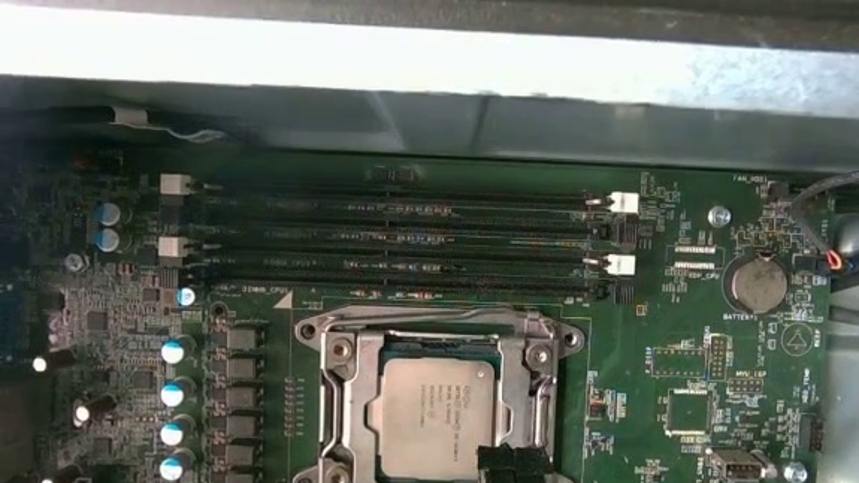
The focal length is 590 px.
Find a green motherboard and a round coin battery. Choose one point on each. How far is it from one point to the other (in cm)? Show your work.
Green motherboard: pixel (673, 329), depth ~ 22.0 cm
Round coin battery: pixel (755, 283), depth ~ 21.4 cm
Gap across the image ~ 3.3 cm
Depth gap = 22.0 - 21.4 = 0.6 cm
Total distance = sqrt(gap across the image**2 + depth gap**2) = sqrt(3.3**2 + 0.6**2) = 3.4 cm
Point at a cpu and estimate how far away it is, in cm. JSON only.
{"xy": [433, 422], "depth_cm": 21.0}
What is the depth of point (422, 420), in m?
0.210
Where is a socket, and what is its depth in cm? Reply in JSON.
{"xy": [336, 411], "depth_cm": 21.2}
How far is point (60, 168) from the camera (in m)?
0.210
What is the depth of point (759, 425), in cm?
22.4
